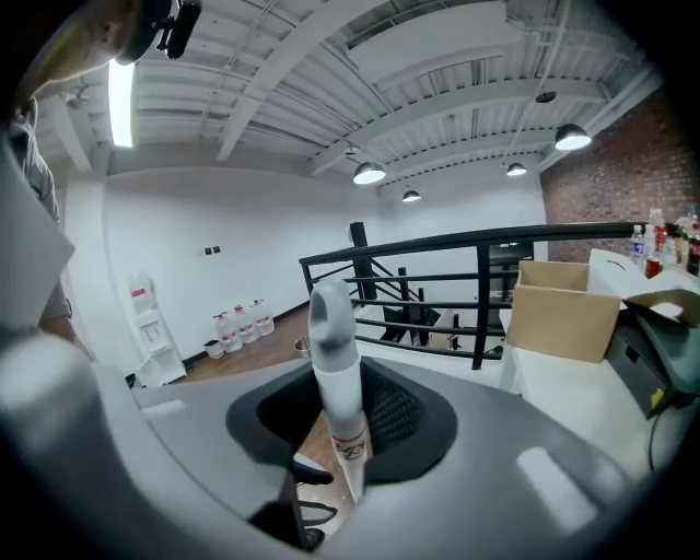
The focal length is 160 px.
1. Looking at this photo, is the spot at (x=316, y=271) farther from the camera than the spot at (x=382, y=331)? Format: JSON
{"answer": true}
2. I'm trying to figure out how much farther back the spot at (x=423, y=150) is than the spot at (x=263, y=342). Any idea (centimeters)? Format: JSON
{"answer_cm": 121}
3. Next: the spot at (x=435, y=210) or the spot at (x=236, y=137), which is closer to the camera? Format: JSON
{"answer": "spot at (x=236, y=137)"}
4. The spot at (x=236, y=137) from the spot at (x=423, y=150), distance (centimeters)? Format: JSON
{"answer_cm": 393}
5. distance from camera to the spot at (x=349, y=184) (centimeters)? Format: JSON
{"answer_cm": 435}
